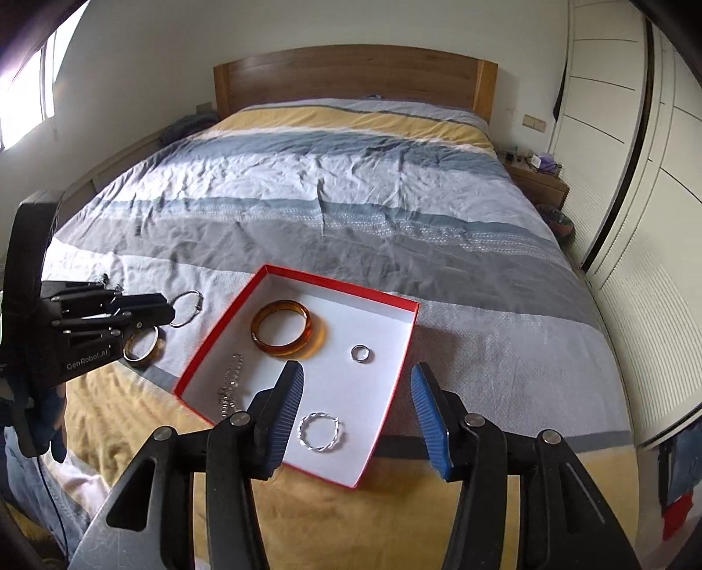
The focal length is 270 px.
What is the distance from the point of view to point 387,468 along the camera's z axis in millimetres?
213

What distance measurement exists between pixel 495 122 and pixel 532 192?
545 mm

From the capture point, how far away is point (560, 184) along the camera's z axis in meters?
1.133

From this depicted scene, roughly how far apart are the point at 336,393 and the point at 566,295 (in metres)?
0.412

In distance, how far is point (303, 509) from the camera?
0.183 metres

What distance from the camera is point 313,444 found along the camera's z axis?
23.1 cm

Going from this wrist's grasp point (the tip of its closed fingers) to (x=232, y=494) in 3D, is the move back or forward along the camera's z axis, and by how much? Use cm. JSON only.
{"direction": "back", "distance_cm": 8.6}

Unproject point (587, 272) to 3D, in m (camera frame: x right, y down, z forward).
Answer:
(1.174, -0.137, 1.006)

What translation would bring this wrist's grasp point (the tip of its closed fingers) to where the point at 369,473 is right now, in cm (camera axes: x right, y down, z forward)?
(1.0, 12.2, 8.0)

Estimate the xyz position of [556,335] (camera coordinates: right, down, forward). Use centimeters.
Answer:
(28.7, 5.3, 31.1)

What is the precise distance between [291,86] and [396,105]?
0.736m

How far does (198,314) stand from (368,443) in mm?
280

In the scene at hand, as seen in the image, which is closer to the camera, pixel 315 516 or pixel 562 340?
pixel 315 516

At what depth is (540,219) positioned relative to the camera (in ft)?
1.845

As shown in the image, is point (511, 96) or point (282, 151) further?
point (511, 96)

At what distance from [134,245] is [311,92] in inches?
58.39

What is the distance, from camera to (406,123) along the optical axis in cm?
106.8

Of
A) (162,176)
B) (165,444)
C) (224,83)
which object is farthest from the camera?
(224,83)

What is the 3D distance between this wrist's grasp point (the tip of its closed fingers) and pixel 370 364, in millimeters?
163

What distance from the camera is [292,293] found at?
34.8cm

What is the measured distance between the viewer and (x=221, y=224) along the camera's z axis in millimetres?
491

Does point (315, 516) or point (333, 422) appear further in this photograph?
point (333, 422)

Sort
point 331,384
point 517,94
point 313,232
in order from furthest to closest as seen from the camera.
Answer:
point 517,94 > point 313,232 > point 331,384

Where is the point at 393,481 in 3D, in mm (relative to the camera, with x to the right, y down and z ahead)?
(33, 165, 204)

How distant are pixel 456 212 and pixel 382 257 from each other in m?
0.257

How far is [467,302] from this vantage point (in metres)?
0.352

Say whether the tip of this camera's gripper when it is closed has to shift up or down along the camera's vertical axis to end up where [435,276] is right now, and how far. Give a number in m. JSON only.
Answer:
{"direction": "up", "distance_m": 0.069}
